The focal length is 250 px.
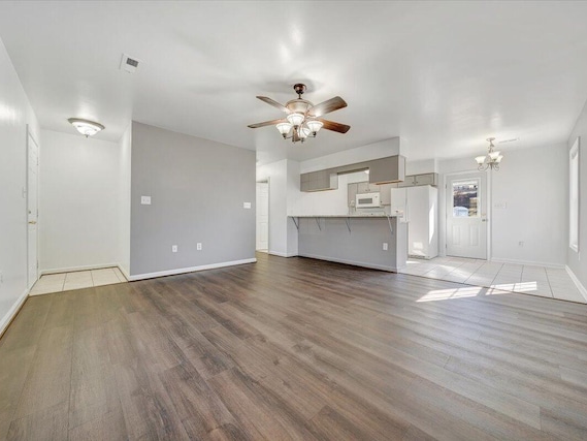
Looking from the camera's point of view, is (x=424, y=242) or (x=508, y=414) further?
(x=424, y=242)

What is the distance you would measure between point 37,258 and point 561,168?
9346 mm

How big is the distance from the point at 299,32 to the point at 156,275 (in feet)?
12.8

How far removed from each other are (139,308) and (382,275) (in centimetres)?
347

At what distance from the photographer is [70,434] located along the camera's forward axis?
1178 millimetres

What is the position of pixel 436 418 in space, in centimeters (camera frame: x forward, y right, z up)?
(118, 70, -96)

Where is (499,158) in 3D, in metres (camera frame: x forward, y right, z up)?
(4.54, 3.91, 1.17)

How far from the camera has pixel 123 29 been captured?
2013 millimetres

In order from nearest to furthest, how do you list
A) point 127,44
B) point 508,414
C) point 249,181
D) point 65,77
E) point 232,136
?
point 508,414
point 127,44
point 65,77
point 232,136
point 249,181

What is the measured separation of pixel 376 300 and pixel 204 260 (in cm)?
317

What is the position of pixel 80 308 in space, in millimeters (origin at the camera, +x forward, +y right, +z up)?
(2822, -2293, -951)

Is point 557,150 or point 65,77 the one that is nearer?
point 65,77

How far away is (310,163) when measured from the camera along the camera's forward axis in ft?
20.5

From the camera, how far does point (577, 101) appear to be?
9.59 ft

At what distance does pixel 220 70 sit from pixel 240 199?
2937 mm

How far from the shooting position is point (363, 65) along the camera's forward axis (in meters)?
2.36

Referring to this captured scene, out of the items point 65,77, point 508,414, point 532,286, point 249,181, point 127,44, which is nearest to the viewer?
point 508,414

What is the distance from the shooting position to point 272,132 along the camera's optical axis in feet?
14.1

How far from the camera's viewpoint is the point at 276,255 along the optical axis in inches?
248

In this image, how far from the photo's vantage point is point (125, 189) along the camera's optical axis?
4397 mm

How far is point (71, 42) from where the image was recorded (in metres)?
2.18

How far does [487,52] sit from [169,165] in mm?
4380

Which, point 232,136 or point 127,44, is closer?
point 127,44
